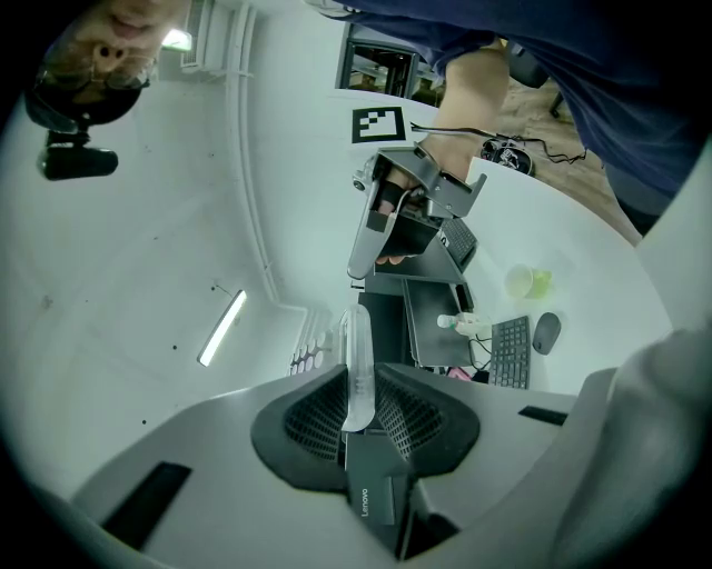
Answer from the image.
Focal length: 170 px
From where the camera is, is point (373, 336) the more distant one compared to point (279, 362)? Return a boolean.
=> False
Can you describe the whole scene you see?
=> My wide fisheye view, turned on its side, shows a white-walled room with a pale desk holding keyboards, a mouse, dark screens and a cup. Two dark, meshed gripper fingers near the bottom are around a pale, slender translucent object. A person in dark blue clothing and glasses reaches in from the top, with a metal and grey device on their hand, near a black-and-white square marker.
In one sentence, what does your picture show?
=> It shows a gripper with black meshed fingers around a pale translucent object, in front of a desk with computer equipment, while a person in dark blue reaches in with a device on their hand.
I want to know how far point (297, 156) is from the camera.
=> Around 6.0 feet.
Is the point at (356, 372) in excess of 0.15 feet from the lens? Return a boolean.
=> True
